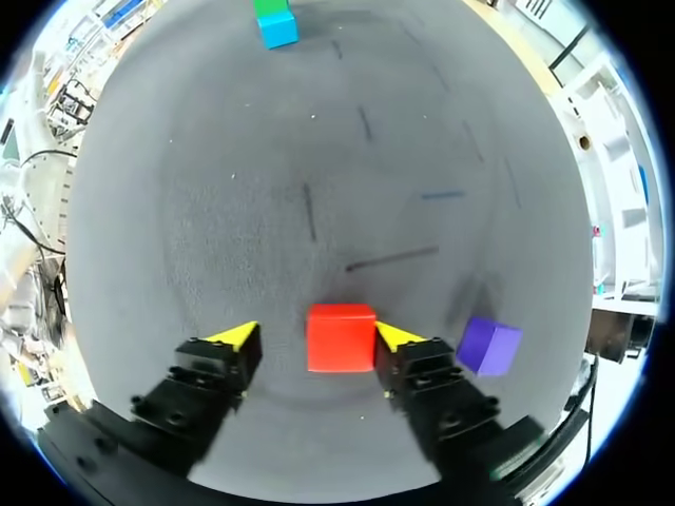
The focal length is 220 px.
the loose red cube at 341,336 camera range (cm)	9
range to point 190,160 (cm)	14
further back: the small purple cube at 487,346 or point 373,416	point 373,416
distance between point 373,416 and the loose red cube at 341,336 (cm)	8
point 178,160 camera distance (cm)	14
